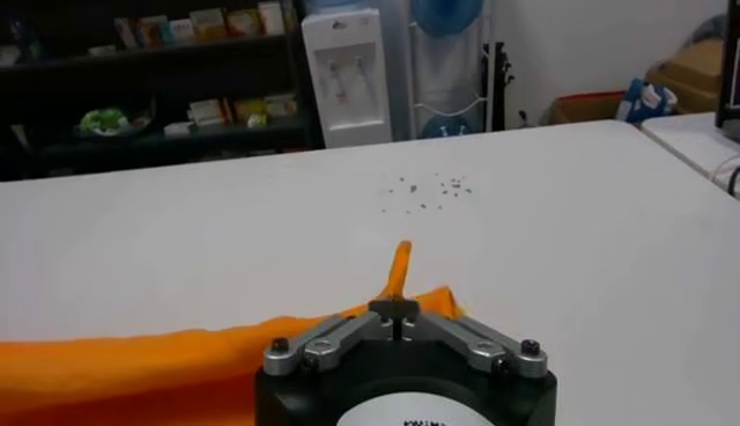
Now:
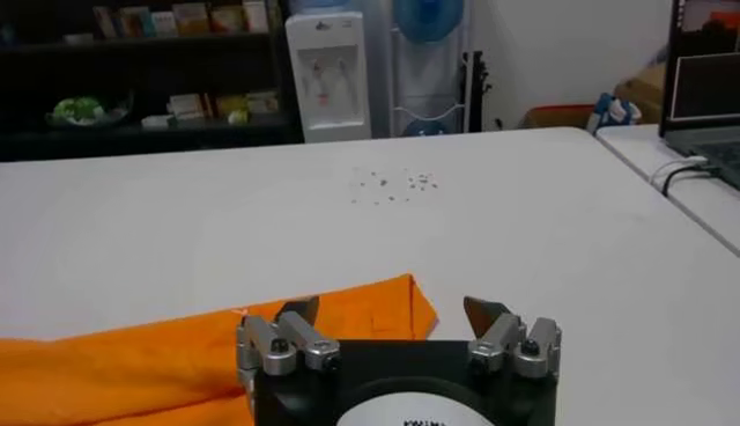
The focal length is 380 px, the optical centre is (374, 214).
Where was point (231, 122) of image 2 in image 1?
[251, 126]
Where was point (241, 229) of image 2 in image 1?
[266, 245]
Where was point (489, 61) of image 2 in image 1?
[511, 52]
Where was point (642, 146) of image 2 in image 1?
[697, 138]
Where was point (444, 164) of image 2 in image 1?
[477, 167]
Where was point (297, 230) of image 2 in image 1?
[325, 245]
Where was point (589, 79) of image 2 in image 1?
[618, 65]
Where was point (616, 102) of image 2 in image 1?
[650, 88]
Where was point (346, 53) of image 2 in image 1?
[364, 51]
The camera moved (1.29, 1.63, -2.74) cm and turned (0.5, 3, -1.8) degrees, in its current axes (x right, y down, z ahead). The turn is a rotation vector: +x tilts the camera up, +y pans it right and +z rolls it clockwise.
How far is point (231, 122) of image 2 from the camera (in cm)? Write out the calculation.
Match in image 1: (251, 126)
Lens distortion: small
With the camera's turn undone = (251, 126) rotated by (-0.5, -3, 1.8) degrees = (232, 124)
Shift in y = 124 - 122 = 2 px, too small to triangulate
Depth ~ 172.7 cm
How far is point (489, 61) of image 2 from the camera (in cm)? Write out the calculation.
Match in image 1: (511, 52)
Lens distortion: small
With the camera's turn undone = (511, 52) rotated by (-0.5, -3, 1.8) degrees = (493, 63)
Shift in x = 493 - 489 = 4 px, too small to triangulate
Depth ~ 186.7 cm
